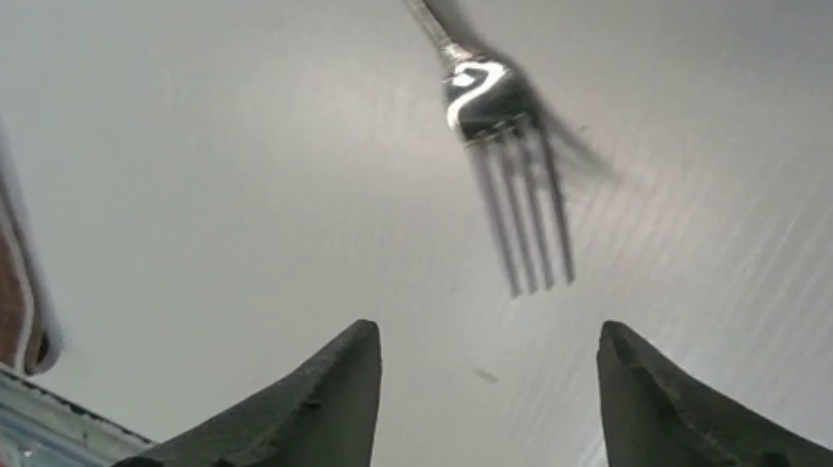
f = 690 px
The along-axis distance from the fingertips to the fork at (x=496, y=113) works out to 0.07 meters.
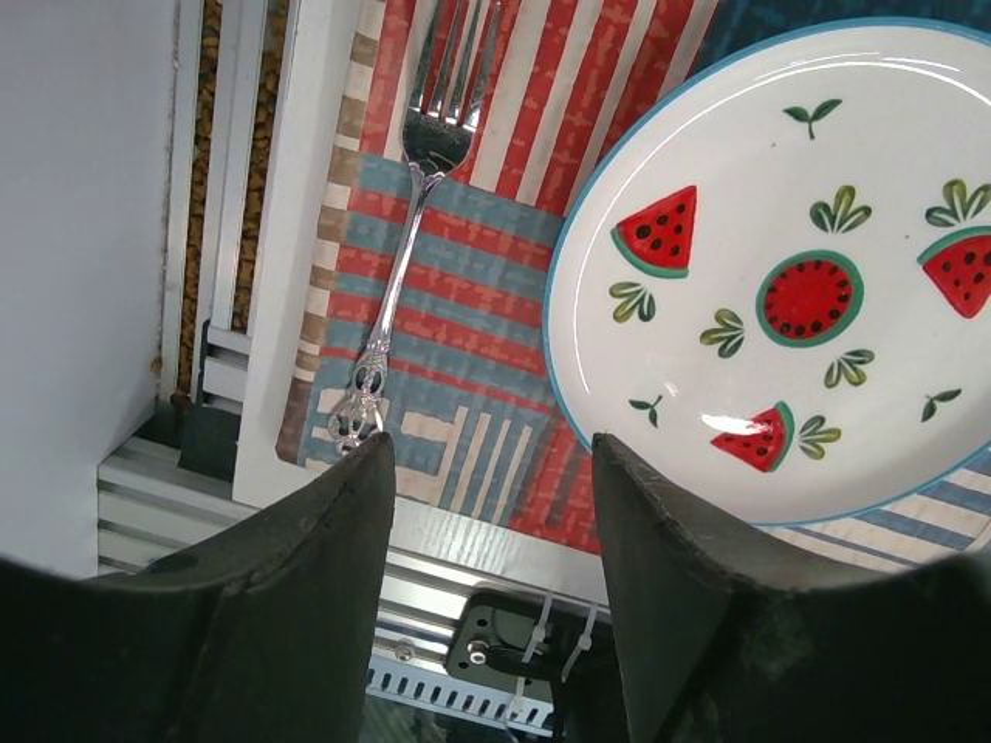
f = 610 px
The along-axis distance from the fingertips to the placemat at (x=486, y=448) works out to 0.08 meters.
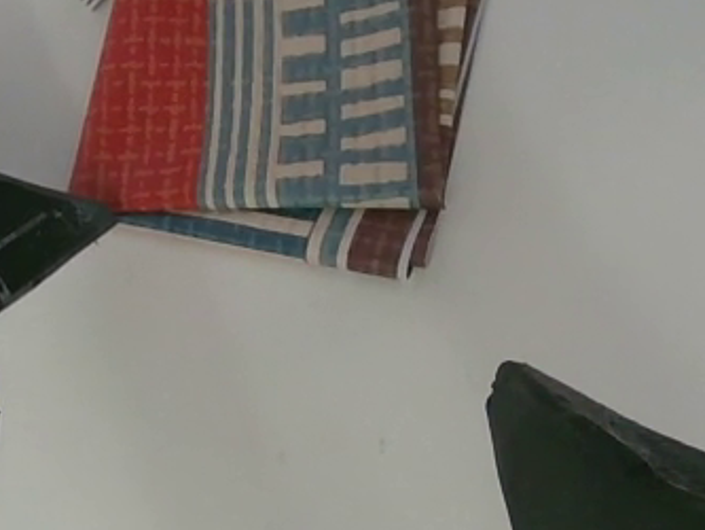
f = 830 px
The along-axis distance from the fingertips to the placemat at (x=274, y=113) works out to 0.25 meters.
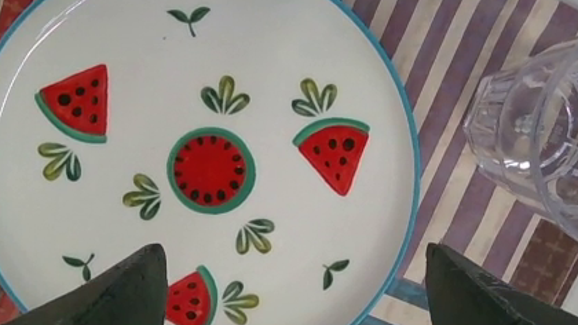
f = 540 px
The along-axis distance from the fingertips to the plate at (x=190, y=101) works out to 0.11 meters.
